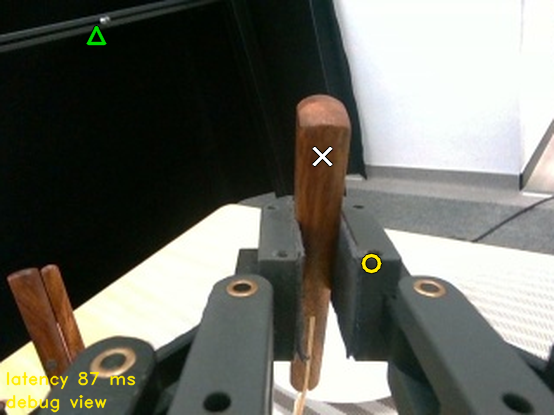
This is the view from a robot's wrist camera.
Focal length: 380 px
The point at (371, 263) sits 0.08 m from the camera.
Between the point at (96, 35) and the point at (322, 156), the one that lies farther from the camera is the point at (96, 35).
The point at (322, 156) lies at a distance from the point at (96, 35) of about 1.33 m.
